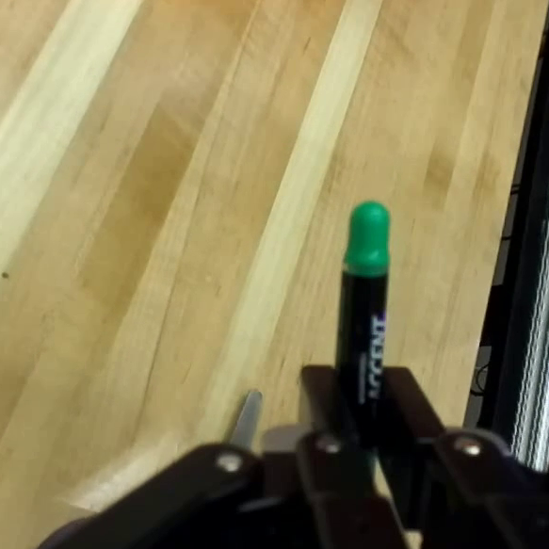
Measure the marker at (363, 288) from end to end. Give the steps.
True size: about 4.6 cm
Opposite edges: (356, 416), (369, 202)
Size in the image = sqrt((369 - 356)^2 + (416 - 202)^2) = 214 px
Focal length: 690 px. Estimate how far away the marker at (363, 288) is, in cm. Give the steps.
Distance = focal length * true size / size in the image = 690 * 4.6 / 214 = 14.8 cm
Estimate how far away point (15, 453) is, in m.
0.254
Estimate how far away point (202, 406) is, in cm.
31.4
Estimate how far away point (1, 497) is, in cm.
25.0
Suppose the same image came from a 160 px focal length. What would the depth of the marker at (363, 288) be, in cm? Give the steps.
Distance = focal length * true size / size in the image = 160 * 4.6 / 214 = 3.4 cm
